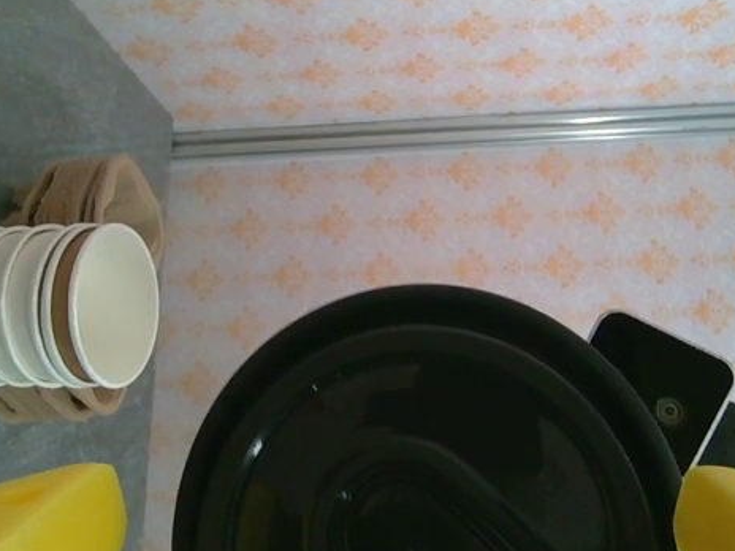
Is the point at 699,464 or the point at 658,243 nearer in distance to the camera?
the point at 699,464

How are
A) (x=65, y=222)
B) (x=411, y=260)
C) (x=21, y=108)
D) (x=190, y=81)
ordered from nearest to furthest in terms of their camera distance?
(x=65, y=222) → (x=21, y=108) → (x=190, y=81) → (x=411, y=260)

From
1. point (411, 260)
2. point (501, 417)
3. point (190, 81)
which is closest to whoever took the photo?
point (501, 417)

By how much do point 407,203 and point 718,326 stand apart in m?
0.435

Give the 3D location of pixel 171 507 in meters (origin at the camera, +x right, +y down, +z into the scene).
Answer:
(-0.242, 0.287, 0.782)

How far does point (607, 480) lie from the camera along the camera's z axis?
99 millimetres

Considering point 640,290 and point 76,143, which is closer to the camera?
point 76,143

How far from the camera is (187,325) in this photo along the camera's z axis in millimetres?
858

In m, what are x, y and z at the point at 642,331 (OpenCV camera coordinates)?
(0.082, 0.017, 0.183)

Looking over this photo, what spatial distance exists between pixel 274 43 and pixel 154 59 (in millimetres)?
148

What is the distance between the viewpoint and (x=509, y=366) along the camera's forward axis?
0.339 feet

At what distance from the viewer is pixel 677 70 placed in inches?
29.59

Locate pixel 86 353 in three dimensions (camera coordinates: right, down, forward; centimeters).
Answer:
(-13.5, 3.8, 30.5)

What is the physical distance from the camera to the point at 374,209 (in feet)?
2.854

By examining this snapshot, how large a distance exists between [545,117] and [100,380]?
70.8 centimetres

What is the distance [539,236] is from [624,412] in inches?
29.91

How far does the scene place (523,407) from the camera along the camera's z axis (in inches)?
4.00

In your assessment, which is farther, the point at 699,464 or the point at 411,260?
the point at 411,260

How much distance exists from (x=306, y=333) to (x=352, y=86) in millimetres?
723

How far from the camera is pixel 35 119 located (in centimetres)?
56.3

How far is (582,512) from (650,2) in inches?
26.71

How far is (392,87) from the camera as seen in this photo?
2.600ft

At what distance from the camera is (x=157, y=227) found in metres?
0.578
